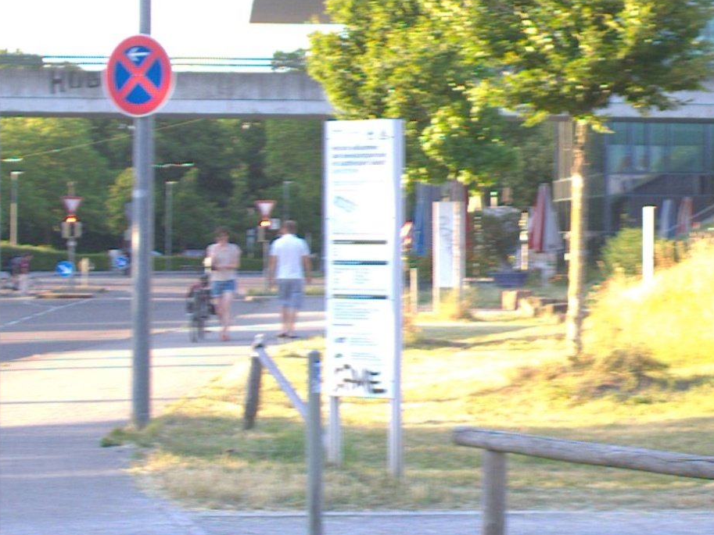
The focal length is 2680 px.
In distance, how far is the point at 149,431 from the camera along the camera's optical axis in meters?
21.0

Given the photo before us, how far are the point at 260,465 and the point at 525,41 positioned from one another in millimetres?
7976

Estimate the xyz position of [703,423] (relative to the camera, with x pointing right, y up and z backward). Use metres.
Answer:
(2.81, -1.26, -21.64)

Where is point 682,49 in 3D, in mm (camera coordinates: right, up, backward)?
(2880, 1918, -23625)

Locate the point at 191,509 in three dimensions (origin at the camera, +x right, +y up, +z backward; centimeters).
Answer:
(-90, -131, -1465)

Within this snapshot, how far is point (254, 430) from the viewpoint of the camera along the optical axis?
20987mm

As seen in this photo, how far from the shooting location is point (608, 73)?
76.1ft

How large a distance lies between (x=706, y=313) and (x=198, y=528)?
1688cm

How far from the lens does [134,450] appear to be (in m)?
18.7

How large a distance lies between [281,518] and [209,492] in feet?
2.28

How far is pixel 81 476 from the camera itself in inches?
667

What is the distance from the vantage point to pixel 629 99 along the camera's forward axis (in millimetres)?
23833

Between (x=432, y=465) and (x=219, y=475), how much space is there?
2.20 m

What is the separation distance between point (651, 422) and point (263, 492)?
24.6ft

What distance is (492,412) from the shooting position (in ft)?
76.7

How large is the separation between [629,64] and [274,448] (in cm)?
614

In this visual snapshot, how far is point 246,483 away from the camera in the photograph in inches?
623

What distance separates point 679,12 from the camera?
76.4 feet
